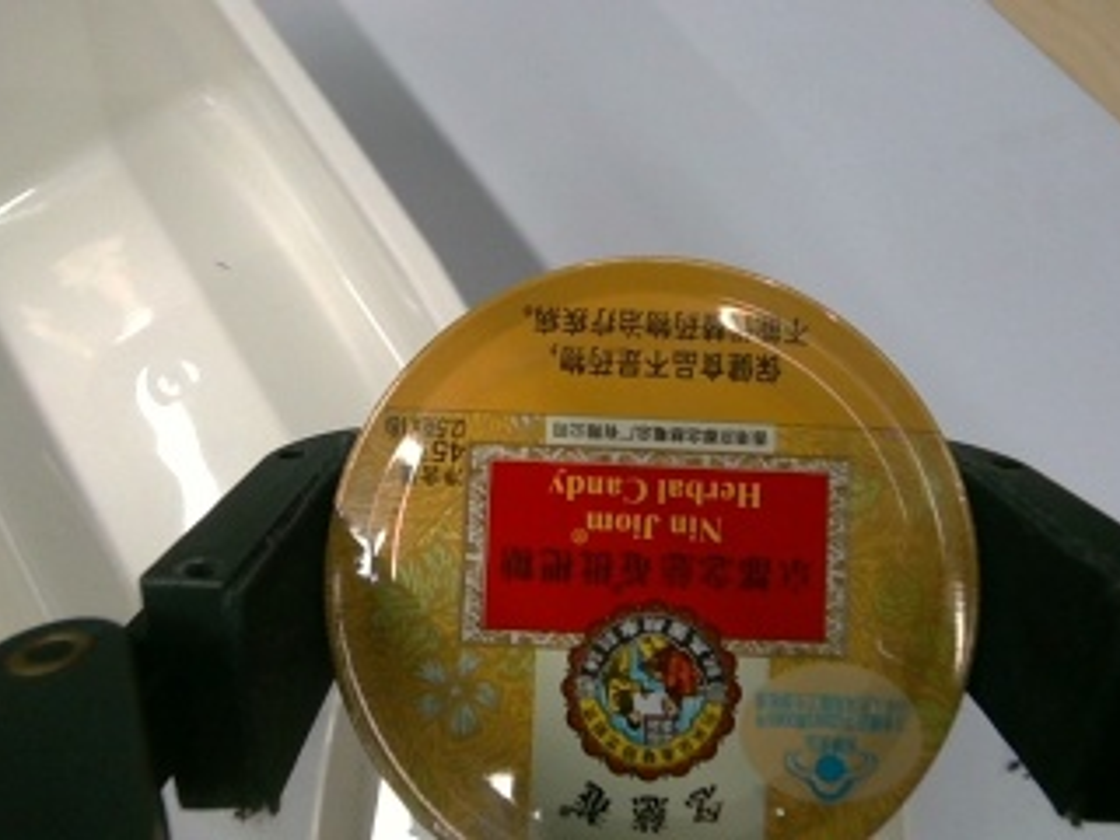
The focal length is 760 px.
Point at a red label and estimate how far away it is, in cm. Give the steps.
Location: (614, 533)
Opposite edges: (489, 544), (829, 557)
Size in pixels = √((829 − 489)² + (557 − 544)²) = 340 px
Real size ≈ 3.5 cm
Distance = focal length × real size ÷ size in pixels = 760 × 3.5 ÷ 340 = 7.8 cm
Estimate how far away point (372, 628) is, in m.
0.079
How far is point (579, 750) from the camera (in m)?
0.076
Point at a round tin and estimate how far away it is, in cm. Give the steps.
Location: (656, 565)
Opposite edges: (330, 547), (971, 547)
Size in pixels = 971 − 330 = 641 px
Real size ≈ 6.7 cm
Distance = focal length × real size ÷ size in pixels = 760 × 6.7 ÷ 641 = 7.9 cm
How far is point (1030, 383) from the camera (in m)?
0.270
